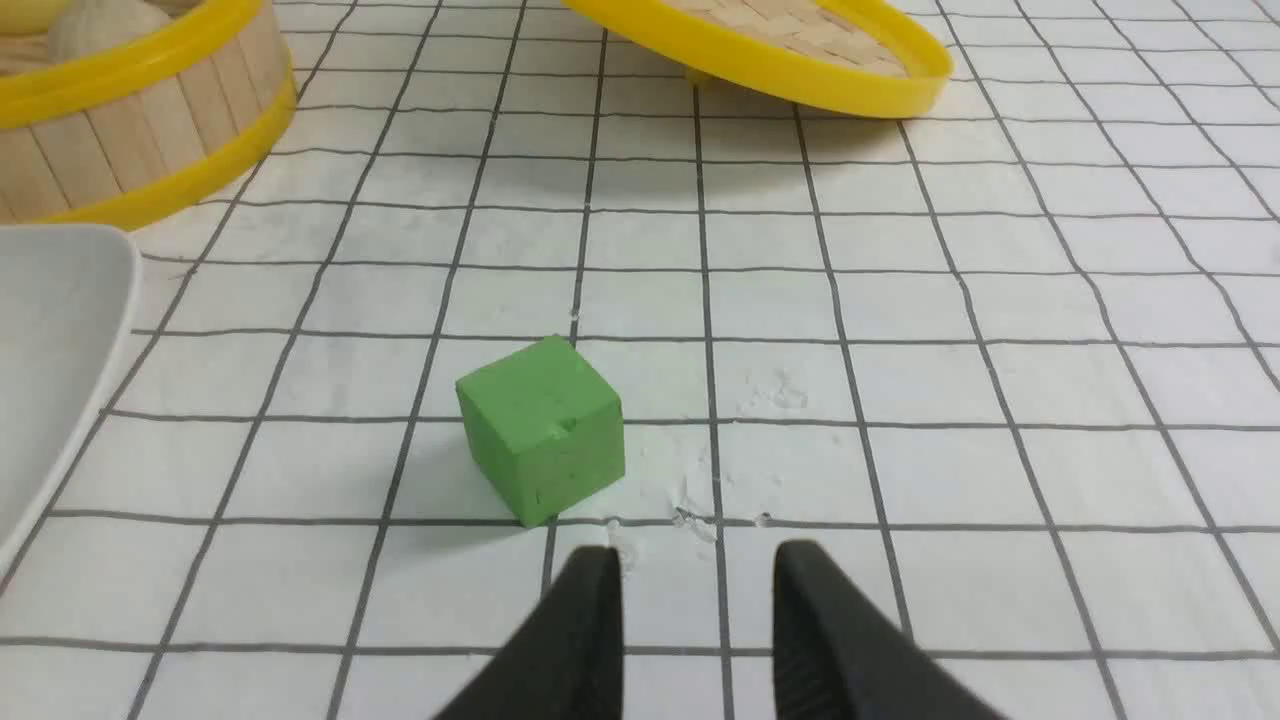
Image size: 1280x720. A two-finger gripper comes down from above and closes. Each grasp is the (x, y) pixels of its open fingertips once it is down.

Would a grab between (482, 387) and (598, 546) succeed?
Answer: Yes

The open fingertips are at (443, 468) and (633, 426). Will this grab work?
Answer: Yes

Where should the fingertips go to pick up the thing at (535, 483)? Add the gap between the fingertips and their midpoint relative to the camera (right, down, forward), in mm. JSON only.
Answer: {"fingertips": [[419, 454], [671, 465]], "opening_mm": 75, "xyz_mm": [-34, 25, 268]}

